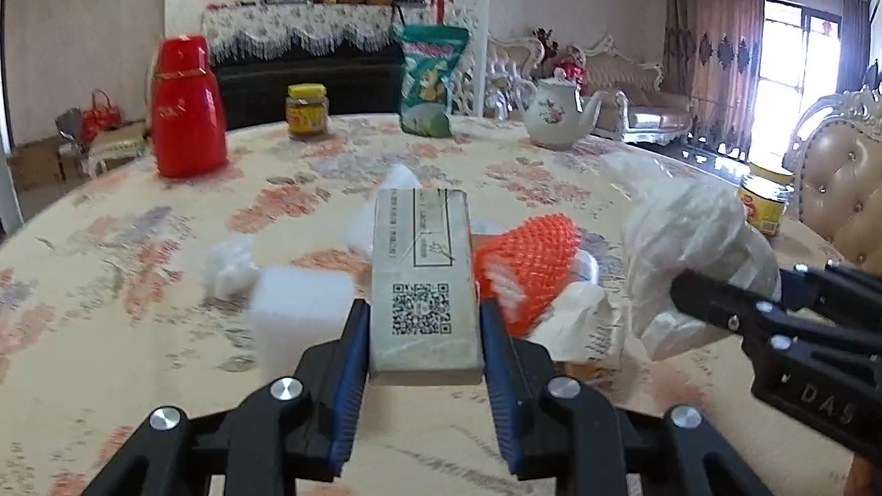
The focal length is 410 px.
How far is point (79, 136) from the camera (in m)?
2.71
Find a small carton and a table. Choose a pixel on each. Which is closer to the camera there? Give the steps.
Small carton: pixel (425, 279), depth ≈ 12.2 cm
Table: pixel (94, 339), depth ≈ 24.5 cm
Comparison: 12.2 < 24.5
Closer to the camera: small carton
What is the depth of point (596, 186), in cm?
63.6
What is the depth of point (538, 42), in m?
3.54
